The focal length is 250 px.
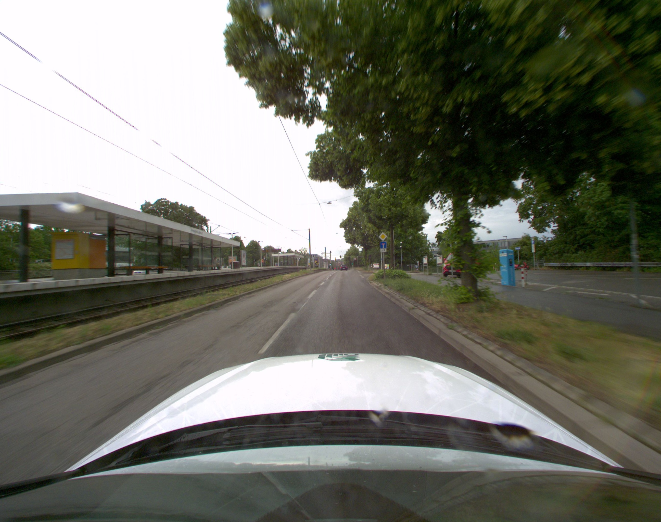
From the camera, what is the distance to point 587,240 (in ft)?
76.1

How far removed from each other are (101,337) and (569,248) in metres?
34.1

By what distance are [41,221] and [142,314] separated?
921 centimetres

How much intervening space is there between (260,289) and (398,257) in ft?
155

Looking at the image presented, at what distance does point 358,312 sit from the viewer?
742 cm

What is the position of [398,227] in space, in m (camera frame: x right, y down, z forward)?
(5.09, -2.56, 19.87)

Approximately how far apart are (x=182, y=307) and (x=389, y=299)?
23.7 ft

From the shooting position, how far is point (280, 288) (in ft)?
49.1

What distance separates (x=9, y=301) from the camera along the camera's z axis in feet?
23.7

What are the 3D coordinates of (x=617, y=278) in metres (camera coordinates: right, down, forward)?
(17.39, 1.15, 15.23)

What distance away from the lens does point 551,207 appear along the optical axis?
24095mm

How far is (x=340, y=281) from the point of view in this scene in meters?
19.0

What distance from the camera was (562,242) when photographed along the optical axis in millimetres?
25016

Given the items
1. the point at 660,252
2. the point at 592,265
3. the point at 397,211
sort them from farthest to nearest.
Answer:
the point at 592,265, the point at 660,252, the point at 397,211

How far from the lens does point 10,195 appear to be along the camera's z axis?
8.66 m

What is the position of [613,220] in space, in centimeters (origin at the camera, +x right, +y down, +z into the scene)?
(2501, -347, 2220)

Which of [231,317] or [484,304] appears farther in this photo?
[231,317]

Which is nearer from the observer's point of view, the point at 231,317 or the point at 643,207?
the point at 231,317

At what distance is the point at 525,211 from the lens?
25.6 meters

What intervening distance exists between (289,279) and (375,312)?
1599cm

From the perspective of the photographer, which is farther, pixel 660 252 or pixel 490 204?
pixel 660 252

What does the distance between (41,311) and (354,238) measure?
32.9 metres

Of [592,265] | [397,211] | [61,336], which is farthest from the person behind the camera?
[592,265]
